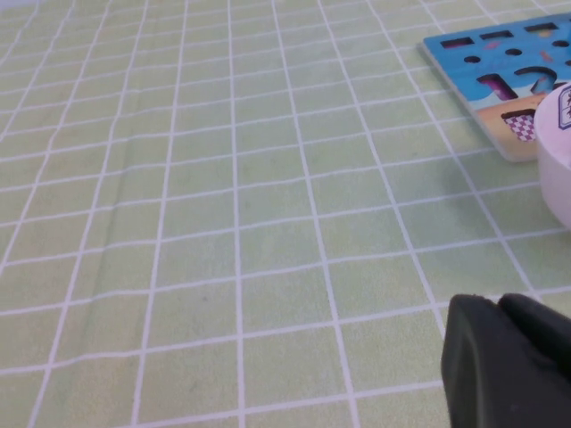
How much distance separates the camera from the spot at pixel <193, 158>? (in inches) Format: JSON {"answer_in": 15.7}
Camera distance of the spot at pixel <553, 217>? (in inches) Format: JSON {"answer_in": 12.1}
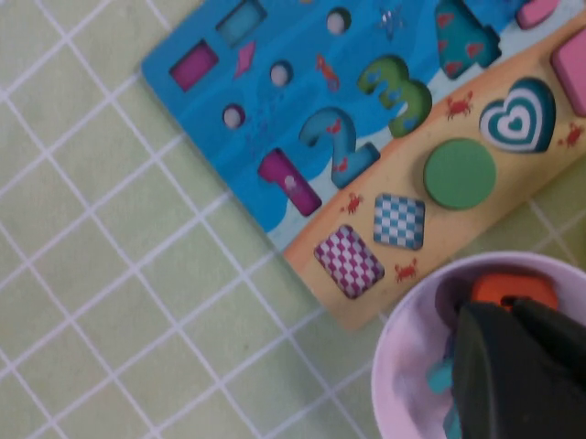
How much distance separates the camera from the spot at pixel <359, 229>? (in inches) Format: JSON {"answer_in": 11.8}
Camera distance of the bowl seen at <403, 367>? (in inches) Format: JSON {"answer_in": 11.2}
